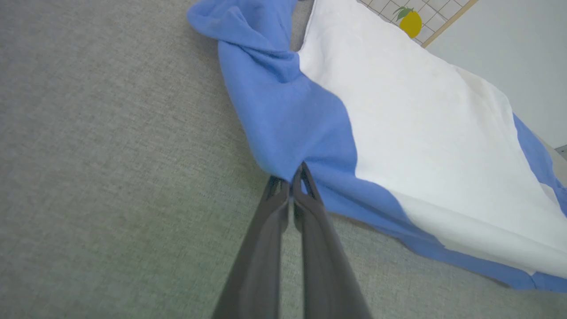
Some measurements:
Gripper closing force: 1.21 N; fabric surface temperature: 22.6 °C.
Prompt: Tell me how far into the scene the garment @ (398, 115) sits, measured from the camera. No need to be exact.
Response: 0.22 m, roughly.

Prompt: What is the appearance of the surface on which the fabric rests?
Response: A plain grey surface

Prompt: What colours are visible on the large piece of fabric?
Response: Blue and white

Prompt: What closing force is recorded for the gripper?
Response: 1.21 N

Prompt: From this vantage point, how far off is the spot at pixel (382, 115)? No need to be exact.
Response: I'd estimate 0.21 m.

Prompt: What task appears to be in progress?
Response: The gripper appears to be grasping a piece of fabric in order to move or fold it.

